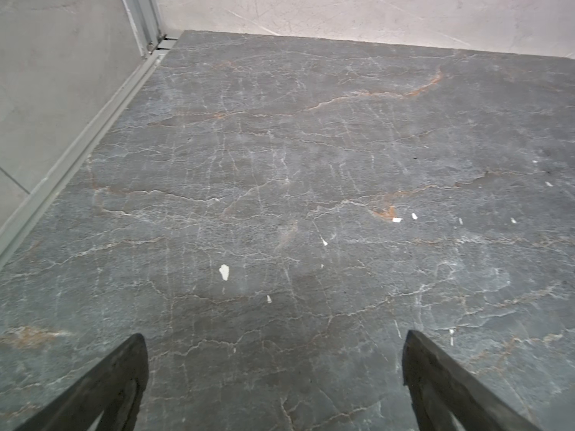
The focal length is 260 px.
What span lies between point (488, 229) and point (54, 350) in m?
0.295

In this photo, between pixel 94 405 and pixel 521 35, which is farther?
pixel 521 35

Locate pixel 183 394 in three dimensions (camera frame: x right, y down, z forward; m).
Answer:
(-0.055, 0.088, 0.136)

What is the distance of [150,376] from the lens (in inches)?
5.49

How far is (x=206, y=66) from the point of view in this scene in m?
0.325

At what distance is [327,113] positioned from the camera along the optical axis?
0.892 ft

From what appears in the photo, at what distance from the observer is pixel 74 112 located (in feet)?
0.947

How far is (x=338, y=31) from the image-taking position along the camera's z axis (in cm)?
38.1

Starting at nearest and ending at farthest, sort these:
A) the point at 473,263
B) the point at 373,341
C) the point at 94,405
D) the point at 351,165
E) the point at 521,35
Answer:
the point at 94,405, the point at 373,341, the point at 473,263, the point at 351,165, the point at 521,35

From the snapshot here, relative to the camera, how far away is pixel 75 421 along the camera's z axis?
0.204ft

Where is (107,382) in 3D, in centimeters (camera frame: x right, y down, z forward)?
(-5.2, 4.5, 7.3)

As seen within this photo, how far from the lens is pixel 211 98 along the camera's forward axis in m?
0.283

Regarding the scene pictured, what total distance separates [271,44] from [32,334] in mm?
383

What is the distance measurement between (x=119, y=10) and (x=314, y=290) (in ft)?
1.382

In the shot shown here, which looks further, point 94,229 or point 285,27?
point 285,27

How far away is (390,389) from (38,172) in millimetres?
359

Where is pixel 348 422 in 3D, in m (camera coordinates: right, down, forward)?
(0.030, 0.097, 0.134)

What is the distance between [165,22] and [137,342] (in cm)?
46.2

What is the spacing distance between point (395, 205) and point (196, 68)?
0.943 ft

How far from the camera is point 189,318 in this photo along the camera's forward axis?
156 mm

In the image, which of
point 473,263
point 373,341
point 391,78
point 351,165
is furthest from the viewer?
point 391,78

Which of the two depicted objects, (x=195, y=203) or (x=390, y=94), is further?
(x=390, y=94)

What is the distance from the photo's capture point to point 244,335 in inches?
6.01
